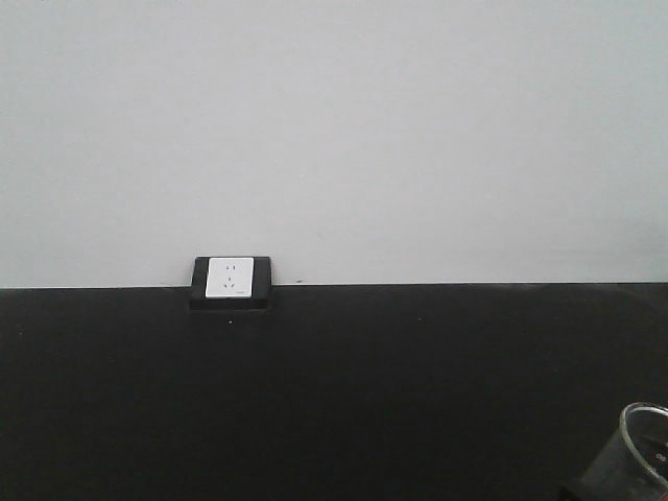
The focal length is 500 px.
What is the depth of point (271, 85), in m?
0.893
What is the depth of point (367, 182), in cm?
96.9
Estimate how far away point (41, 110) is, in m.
0.893
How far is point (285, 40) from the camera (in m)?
0.864
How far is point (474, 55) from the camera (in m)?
0.886
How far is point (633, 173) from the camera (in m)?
0.974
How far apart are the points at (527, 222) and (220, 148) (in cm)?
62.4
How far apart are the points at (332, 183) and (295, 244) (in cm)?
15.0
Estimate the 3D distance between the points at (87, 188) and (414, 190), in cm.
62.7
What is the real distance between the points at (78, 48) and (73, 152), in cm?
18.5
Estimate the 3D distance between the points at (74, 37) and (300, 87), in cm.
38.1
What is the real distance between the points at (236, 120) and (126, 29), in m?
0.224
